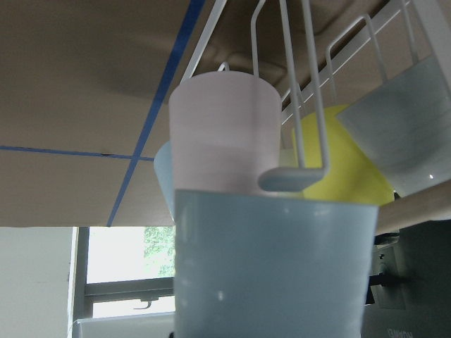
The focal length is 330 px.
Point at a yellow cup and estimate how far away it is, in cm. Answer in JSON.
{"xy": [352, 170], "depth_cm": 21.5}
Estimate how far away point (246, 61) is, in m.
0.293
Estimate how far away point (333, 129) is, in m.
0.230
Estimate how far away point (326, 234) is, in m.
0.077
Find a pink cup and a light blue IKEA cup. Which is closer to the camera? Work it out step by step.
Pink cup: pixel (225, 134), depth ≈ 17.5 cm
Light blue IKEA cup: pixel (271, 268), depth ≈ 7.7 cm
Depths: 7.7 < 17.5
Closer: light blue IKEA cup
